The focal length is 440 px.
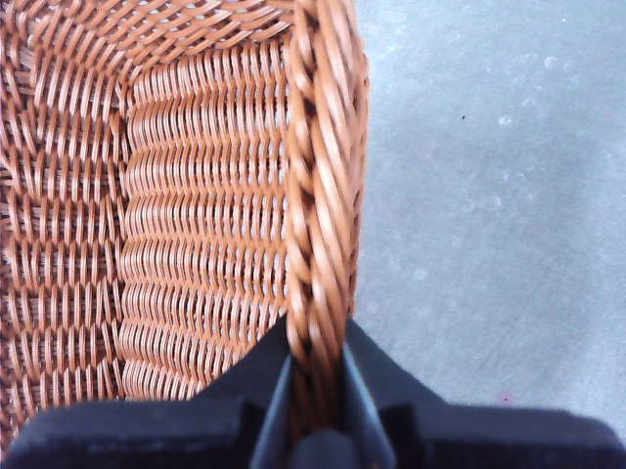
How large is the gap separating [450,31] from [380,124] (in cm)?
13.6

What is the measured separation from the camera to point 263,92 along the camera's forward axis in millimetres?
206

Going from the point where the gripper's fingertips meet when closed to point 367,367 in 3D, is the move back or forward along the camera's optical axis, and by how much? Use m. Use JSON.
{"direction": "back", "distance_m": 0.030}

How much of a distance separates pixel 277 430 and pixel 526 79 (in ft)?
1.55

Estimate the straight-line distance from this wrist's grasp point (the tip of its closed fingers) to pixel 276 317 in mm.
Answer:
63

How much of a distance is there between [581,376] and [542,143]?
0.710ft

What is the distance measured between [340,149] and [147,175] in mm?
175

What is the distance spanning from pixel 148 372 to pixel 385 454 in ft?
0.62

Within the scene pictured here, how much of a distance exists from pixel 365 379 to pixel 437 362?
1.057 feet

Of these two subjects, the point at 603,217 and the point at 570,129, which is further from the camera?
the point at 570,129

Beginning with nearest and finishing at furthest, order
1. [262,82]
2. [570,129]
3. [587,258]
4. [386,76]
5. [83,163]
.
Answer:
[262,82] → [83,163] → [587,258] → [570,129] → [386,76]

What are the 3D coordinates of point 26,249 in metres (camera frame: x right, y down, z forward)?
(-0.147, 0.008, 0.222)

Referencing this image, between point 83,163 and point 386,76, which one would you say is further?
point 386,76

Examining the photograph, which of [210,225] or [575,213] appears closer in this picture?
[210,225]

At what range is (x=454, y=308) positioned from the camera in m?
0.40

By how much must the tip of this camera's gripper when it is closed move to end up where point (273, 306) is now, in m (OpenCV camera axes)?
(-0.021, 0.001, 0.061)

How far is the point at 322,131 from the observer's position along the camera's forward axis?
0.325 feet

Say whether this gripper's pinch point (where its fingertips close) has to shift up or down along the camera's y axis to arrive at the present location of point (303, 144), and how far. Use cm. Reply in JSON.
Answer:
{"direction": "up", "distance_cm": 5.0}

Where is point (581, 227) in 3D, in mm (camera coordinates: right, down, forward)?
(234, -5, 398)

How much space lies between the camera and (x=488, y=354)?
380 mm

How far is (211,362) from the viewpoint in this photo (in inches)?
8.06

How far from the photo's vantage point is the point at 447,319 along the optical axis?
396 millimetres

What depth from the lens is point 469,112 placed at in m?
0.46

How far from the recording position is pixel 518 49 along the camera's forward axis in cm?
47.0

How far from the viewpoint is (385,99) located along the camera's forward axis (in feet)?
1.58

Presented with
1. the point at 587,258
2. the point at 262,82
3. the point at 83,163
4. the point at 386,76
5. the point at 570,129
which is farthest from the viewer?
the point at 386,76

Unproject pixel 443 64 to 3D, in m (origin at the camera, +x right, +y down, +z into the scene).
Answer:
(0.134, -0.183, 0.482)
